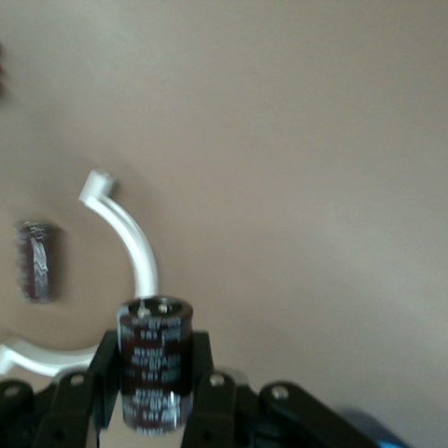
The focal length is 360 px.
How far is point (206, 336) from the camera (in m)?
0.154
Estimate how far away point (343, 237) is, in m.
0.288
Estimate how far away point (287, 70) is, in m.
0.268
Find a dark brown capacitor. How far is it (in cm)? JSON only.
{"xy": [35, 237], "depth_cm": 28.6}
